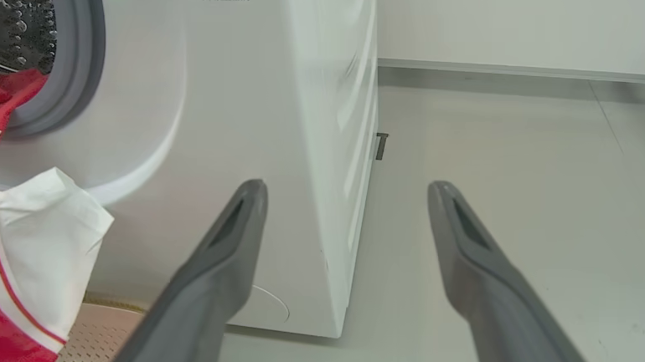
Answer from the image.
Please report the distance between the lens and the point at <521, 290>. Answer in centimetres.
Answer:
Around 7.4 centimetres
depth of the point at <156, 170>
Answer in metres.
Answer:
Around 0.317 metres
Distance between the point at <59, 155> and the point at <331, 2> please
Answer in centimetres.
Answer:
Around 26.7 centimetres
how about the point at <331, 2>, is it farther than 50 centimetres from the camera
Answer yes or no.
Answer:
No
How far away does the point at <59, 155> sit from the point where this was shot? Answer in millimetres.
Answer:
Around 359 millimetres
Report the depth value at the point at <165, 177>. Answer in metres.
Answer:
Around 0.320 metres
